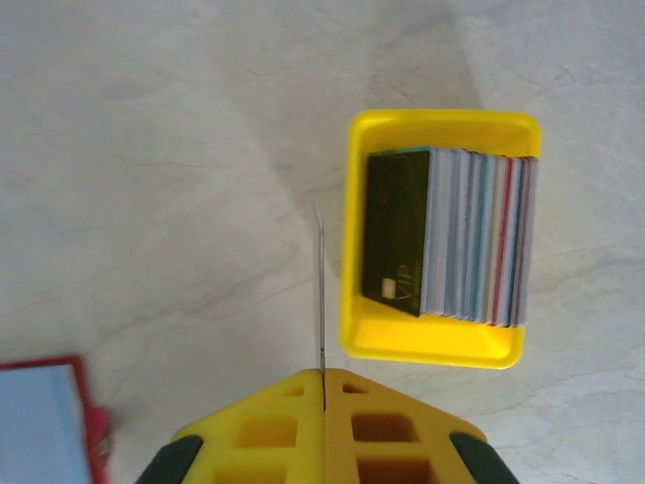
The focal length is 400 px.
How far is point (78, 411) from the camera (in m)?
0.281
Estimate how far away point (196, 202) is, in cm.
26.0
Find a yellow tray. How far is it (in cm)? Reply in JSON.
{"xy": [375, 330], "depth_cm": 22.9}
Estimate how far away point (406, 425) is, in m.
0.069
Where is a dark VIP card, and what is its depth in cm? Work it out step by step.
Location: (397, 175)
Opposite edges: (389, 305), (399, 152)
Apparent span = √((399 - 389)² + (305 - 152)²) = 153 px
Physical span ≈ 8.3 cm
Distance = focal length · physical span / apparent span = 400 · 8.3 / 153 = 21.7 cm
